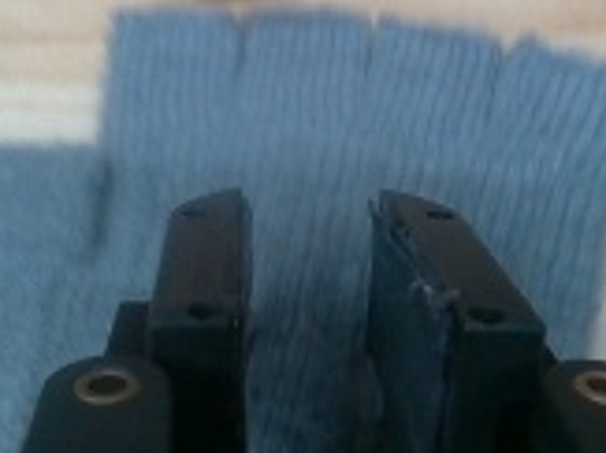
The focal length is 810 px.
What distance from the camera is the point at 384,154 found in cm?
11.8

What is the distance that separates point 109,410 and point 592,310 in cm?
7.7

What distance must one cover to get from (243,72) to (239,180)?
0.081ft

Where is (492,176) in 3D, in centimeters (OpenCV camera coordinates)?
(2.5, -0.7, 11.3)

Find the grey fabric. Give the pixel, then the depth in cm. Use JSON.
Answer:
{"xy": [373, 98], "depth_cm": 12.5}

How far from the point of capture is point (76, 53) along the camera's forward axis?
0.529 feet

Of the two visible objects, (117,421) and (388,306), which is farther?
(388,306)

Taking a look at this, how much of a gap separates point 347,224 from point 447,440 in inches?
1.70

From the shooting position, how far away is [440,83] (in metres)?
0.126

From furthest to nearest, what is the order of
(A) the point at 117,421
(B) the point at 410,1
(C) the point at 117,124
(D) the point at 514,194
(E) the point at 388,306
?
(B) the point at 410,1 → (C) the point at 117,124 → (D) the point at 514,194 → (E) the point at 388,306 → (A) the point at 117,421

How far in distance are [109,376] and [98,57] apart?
10.5 centimetres

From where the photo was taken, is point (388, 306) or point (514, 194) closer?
point (388, 306)

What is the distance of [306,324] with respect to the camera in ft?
0.334

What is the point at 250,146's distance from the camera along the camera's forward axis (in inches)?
4.82

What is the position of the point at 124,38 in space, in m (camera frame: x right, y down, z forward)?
(-0.036, -0.038, 0.160)

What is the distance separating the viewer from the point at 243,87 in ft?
0.435

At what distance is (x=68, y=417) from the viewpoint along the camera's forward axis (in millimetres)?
63

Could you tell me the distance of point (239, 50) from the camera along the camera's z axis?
0.143m
